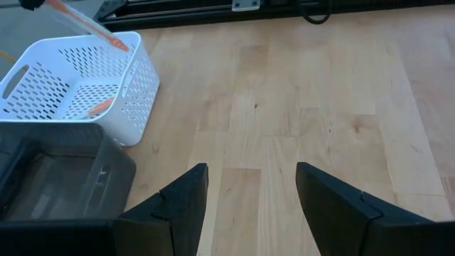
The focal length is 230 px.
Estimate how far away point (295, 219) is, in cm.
24.4
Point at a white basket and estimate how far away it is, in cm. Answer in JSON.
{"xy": [81, 73], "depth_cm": 40.2}
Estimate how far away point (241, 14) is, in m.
0.41
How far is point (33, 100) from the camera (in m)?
0.35
